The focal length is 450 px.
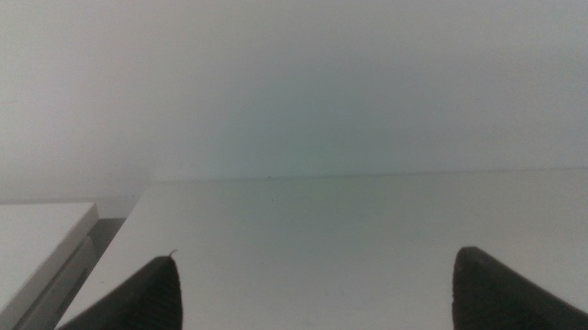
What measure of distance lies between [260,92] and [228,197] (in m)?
0.151

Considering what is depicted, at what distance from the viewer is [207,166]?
0.661 meters

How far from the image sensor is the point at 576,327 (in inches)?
2.97

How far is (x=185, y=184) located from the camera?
66.5 cm

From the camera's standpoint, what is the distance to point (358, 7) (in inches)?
22.38

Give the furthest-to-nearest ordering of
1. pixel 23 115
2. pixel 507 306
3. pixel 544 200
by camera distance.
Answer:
pixel 23 115, pixel 544 200, pixel 507 306

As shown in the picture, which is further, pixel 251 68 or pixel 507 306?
pixel 251 68

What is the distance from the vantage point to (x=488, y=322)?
9.7 centimetres

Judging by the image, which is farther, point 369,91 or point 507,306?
point 369,91

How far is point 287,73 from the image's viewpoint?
60.3 centimetres

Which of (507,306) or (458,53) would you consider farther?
(458,53)

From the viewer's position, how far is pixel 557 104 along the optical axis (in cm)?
61.4

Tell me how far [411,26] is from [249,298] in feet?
1.290

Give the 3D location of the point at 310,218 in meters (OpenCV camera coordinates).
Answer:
(0.020, 0.067, 0.553)

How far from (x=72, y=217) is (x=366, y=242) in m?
0.374

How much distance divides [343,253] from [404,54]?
0.926 ft

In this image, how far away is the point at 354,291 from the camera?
420 millimetres

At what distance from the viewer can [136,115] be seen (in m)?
0.630

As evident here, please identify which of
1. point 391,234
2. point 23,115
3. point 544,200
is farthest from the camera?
point 23,115

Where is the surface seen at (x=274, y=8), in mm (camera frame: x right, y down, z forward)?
(-24, -198, 571)

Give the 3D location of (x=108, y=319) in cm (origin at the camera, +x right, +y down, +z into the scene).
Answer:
(-3.5, 2.9, 8.5)

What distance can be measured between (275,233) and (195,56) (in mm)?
258

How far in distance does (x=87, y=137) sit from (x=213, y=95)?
192mm
